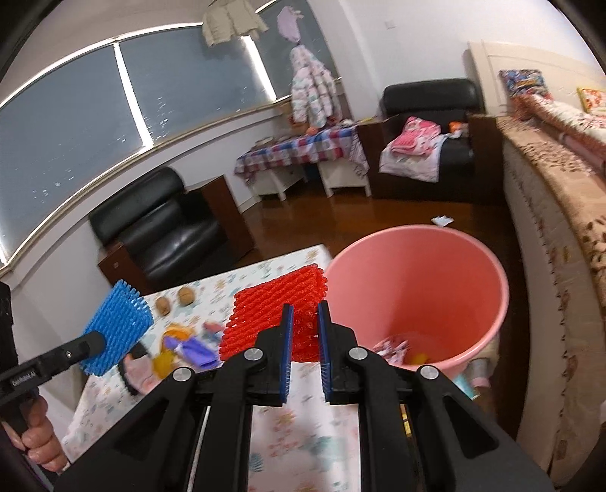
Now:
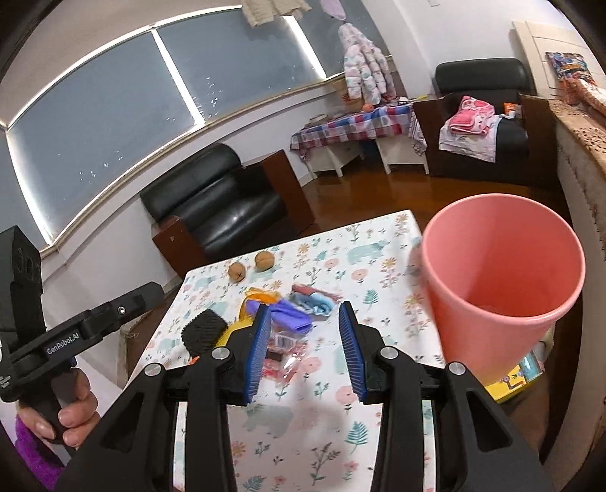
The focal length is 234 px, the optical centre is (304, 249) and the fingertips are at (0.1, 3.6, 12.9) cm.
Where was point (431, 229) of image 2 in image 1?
[337, 266]
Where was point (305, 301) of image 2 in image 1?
[214, 338]
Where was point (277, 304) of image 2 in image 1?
[189, 340]
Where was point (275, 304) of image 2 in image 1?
[187, 341]
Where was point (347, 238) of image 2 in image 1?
[259, 275]
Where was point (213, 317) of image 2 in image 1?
[140, 350]
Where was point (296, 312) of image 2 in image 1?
[203, 349]
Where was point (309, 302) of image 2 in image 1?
[216, 339]
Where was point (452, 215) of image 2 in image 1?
[361, 251]
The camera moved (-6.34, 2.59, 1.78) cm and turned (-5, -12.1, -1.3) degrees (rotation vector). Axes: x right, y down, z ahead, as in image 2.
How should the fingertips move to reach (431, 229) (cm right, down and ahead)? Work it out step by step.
In image 1: (337, 266)
Lens distortion: too large to triangulate
Depth by eye: about 26.5 cm
Right of the camera: about 16.2 cm
Down from the camera: about -2.5 cm
From the fingertips = (right, down, depth) - fingertips = (16.2, -2.5, 26.5) - (0.1, 3.6, 12.9) = (16.1, -6.1, 13.6) cm
Between the fingers? no
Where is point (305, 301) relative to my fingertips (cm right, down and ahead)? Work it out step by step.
In image 1: (214, 338)
Lens distortion: too large to triangulate
Depth by eye: about 30.3 cm
Right of the camera: about 0.1 cm
Down from the camera: about 6.9 cm
From the fingertips = (right, down, depth) - fingertips = (0.1, 6.9, 30.3) - (0.1, 3.6, 12.9) = (0.0, 3.3, 17.4) cm
Between the fingers? no
